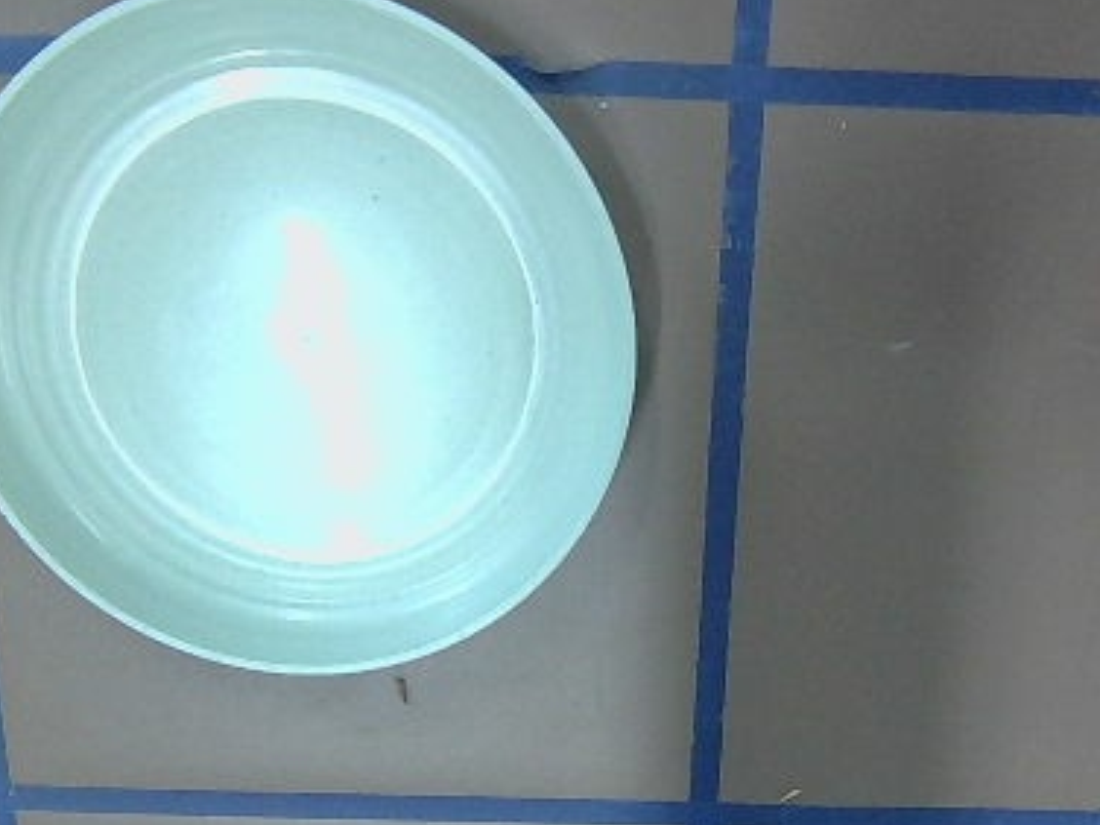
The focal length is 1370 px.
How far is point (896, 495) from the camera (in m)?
0.431
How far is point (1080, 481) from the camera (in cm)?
43.0
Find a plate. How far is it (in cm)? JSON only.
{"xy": [282, 291], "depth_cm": 39.8}
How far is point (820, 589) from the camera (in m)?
0.441
